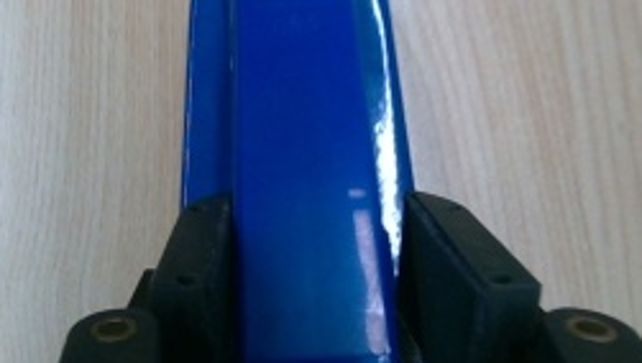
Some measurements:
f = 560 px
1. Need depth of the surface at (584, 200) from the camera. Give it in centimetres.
14.2
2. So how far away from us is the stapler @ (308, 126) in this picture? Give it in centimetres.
9.7
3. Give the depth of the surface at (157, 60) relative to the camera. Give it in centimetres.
14.1
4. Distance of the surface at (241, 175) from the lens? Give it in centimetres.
9.5
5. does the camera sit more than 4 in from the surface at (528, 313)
No
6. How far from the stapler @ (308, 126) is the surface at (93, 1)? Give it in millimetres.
83
